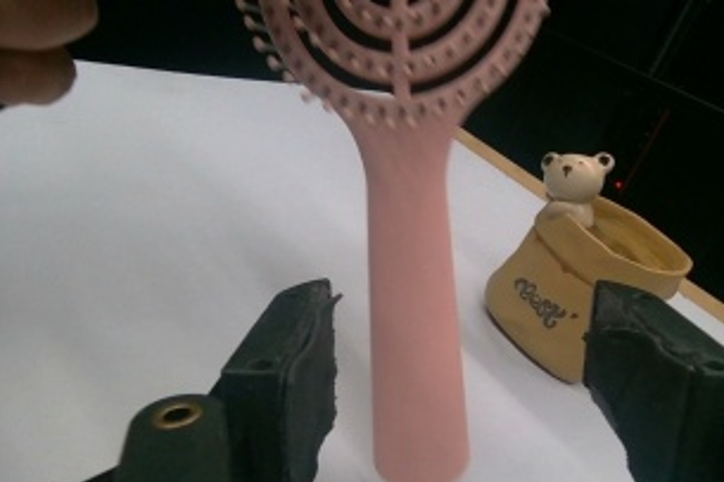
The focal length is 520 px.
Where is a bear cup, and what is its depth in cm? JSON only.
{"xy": [578, 290], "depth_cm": 24.7}
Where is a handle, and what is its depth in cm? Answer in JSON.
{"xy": [416, 295], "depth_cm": 13.8}
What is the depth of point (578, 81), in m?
1.512
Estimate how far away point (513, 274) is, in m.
0.276
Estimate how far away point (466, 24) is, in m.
0.125
